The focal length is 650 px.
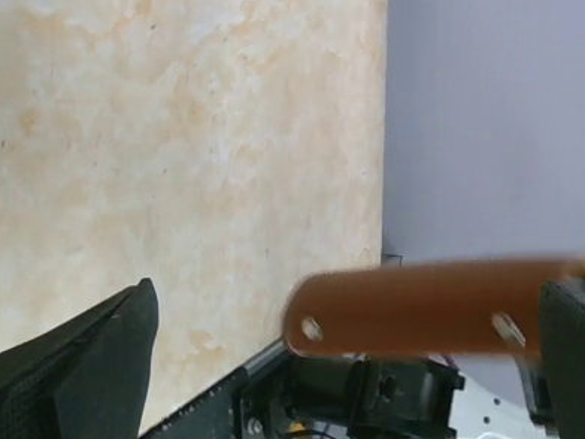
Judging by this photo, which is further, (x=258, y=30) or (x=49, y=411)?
(x=258, y=30)

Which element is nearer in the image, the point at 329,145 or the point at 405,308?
the point at 405,308

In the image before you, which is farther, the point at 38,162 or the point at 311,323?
the point at 38,162

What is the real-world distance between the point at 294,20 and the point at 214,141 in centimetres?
15.5

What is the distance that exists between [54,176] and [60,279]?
2.23 inches

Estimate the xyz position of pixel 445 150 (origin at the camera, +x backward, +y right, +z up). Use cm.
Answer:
(-80.8, 19.5, 8.9)

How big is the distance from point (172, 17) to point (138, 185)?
0.111 meters

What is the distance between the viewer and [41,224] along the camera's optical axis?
347mm

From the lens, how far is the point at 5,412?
85mm

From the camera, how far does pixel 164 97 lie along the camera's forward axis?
422 mm

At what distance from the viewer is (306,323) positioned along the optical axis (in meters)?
0.217

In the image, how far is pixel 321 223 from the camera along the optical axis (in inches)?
25.69

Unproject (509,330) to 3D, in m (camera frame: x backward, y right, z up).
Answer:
(-0.177, 0.061, -0.031)

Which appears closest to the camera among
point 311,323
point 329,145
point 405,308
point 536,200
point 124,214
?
point 405,308

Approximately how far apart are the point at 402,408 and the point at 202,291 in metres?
0.191

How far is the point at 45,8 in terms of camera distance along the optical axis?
335 mm

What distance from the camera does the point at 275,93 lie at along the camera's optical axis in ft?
1.789

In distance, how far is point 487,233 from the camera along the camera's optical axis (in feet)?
2.639

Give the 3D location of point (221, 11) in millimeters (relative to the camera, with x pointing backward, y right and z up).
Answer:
(-468, -50, 150)

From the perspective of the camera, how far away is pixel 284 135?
56.7 centimetres

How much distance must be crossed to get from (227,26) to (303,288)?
0.999 feet

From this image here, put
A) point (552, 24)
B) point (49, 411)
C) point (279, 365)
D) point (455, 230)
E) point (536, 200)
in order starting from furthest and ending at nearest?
point (455, 230)
point (536, 200)
point (552, 24)
point (279, 365)
point (49, 411)

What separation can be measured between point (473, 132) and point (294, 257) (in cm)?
32.0
